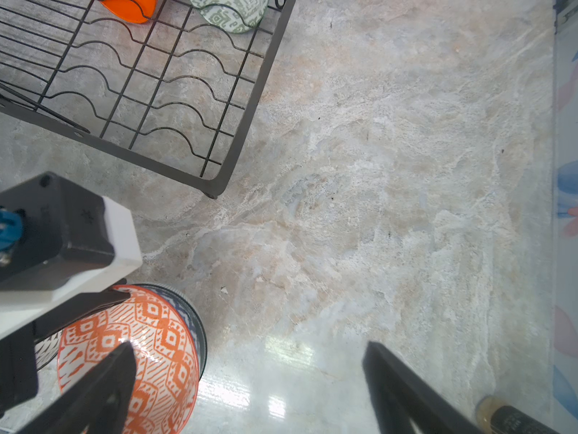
Say the depth of the surface at x=494, y=339.
=> 0.315 m
Find the depth of the surface at x=245, y=47.
=> 0.321 m
Depth reading at the surface at x=80, y=283?
=> 0.080 m
What's the camera's distance to the surface at x=302, y=349?
=> 0.277 m
What distance is the surface at x=483, y=126 from the camera at?
=> 0.362 m
Work out which of the surface at x=333, y=230 and the surface at x=17, y=240 is closer to the camera.
=> the surface at x=17, y=240
Based on this photo, what's the distance between the surface at x=302, y=349 and the surface at x=333, y=230?
=> 0.132 m
Compute the norm of the vector from the surface at x=483, y=126 to the surface at x=17, y=240.
=> 0.463 m
